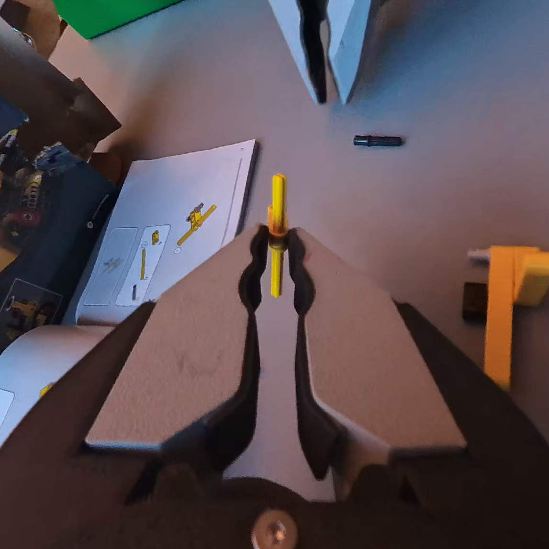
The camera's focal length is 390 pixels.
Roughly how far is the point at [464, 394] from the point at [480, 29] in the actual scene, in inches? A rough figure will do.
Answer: ~8 inches
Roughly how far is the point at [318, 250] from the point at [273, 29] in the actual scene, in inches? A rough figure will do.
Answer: ~9 inches
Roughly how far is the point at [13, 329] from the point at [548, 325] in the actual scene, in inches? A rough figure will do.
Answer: ~10 inches
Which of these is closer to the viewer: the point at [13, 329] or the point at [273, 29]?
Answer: the point at [13, 329]
